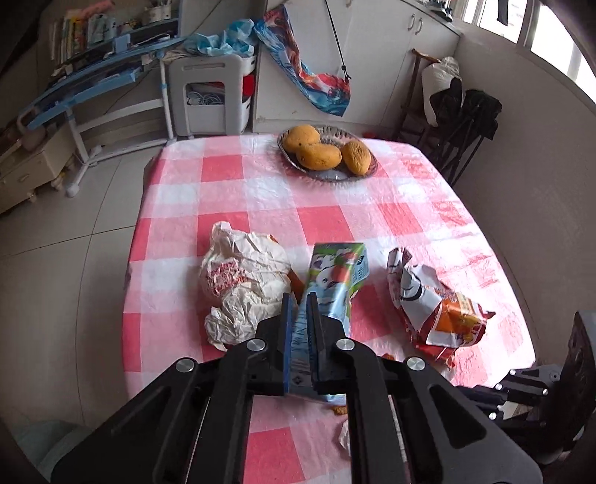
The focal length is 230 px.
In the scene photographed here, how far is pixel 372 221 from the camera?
27.4 centimetres

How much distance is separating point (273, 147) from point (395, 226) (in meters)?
0.212

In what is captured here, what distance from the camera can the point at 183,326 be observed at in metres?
0.166

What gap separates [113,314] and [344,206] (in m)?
0.715

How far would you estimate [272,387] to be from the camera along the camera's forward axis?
6.1 cm

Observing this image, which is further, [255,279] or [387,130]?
[387,130]

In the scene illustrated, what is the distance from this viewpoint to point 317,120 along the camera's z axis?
3.732 feet

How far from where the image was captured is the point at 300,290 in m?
0.194

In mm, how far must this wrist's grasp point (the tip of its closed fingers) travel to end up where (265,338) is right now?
50

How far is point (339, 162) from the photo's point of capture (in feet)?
1.007

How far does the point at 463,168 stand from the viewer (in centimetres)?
96.6

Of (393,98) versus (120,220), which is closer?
(120,220)

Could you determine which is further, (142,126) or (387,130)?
(387,130)

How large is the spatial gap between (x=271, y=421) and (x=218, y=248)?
0.151 m

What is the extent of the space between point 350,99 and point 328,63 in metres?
0.269

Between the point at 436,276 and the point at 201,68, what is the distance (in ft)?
3.516

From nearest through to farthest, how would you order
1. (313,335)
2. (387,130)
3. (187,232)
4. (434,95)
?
(313,335) < (187,232) < (434,95) < (387,130)

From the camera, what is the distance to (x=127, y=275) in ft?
0.587

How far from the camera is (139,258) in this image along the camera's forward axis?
19.2cm

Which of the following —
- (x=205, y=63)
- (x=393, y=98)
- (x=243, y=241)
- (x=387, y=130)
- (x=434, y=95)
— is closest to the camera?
(x=243, y=241)

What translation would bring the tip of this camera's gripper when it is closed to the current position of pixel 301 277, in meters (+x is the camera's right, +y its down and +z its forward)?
(0.005, -0.001, 0.084)

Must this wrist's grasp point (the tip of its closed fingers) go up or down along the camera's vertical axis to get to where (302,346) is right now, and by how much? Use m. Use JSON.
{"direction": "down", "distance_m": 0.027}

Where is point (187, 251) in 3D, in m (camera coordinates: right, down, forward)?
(-0.107, 0.010, 0.208)

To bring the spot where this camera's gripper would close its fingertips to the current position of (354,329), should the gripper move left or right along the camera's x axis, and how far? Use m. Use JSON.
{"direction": "right", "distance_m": 0.052}

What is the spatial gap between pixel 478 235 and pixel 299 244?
1.007 feet

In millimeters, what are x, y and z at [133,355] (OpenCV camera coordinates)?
(-137, 95, 139)

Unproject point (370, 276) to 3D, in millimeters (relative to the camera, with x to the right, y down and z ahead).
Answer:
(76, 36, 227)
